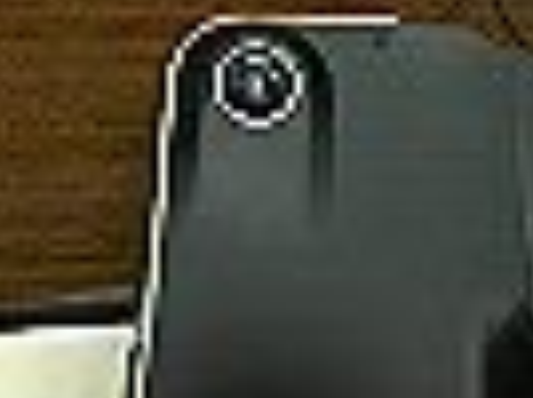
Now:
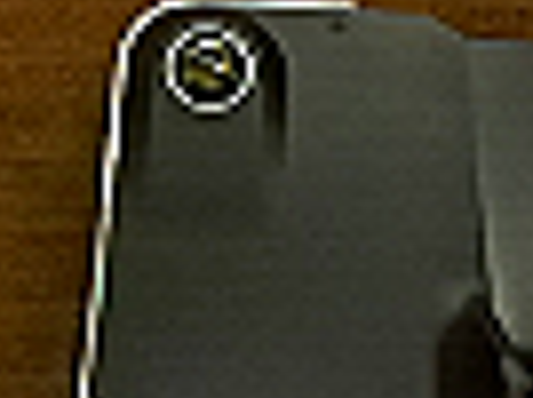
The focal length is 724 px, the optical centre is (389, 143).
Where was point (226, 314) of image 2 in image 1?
[276, 324]
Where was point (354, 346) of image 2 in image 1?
[401, 355]
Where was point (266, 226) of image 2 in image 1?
[313, 238]
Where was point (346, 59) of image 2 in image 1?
[388, 74]
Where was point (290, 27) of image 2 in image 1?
[336, 43]
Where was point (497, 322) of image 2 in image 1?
out of view
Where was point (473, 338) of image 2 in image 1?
[520, 349]
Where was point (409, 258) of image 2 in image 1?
[454, 269]
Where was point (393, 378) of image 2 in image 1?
[440, 387]
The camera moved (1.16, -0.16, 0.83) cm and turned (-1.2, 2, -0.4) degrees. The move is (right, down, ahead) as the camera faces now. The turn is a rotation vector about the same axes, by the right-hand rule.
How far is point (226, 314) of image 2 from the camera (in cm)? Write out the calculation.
Match in image 1: (276, 324)
Lens distortion: small
Corrected for the turn = (276, 324) rotated by (1.2, -2, 0.4) degrees = (249, 308)
Parallax in x = 249 - 226 = 23 px
Pixels from centre = 249 - 389 = -140 px
Depth = (focal length * move right - pixels from centre * move ahead) / parallax = (724 * 1.16 - (-140) * 0.83) / 23 = (839.84 - (-116.2)) / 23 = 956.04 / 23 = 41.6 cm
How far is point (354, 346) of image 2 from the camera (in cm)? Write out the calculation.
Match in image 1: (401, 355)
Lens distortion: small
Corrected for the turn = (401, 355) rotated by (1.2, -2, 0.4) degrees = (374, 339)
Parallax in x = 374 - 354 = 20 px
Pixels from centre = 374 - 389 = -15 px
Depth = (focal length * move right - pixels from centre * move ahead) / parallax = (724 * 1.16 - (-15) * 0.83) / 20 = (839.84 - (-12.45)) / 20 = 852.29 / 20 = 42.6 cm
